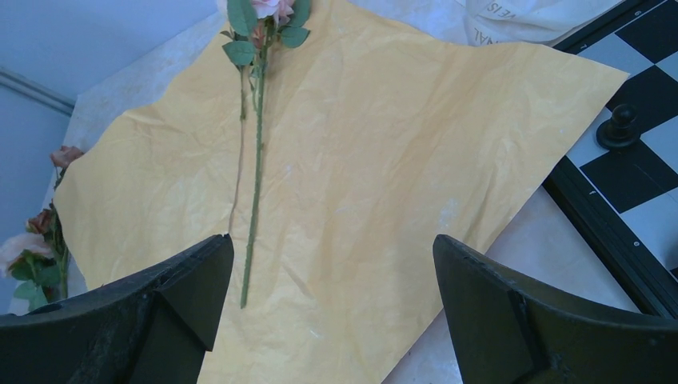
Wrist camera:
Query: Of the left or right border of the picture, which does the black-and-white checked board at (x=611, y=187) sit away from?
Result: left
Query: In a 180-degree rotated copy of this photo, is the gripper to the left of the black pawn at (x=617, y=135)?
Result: no
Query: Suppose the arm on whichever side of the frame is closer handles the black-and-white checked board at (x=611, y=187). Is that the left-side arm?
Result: no
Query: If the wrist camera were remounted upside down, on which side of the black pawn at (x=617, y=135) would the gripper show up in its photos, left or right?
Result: right
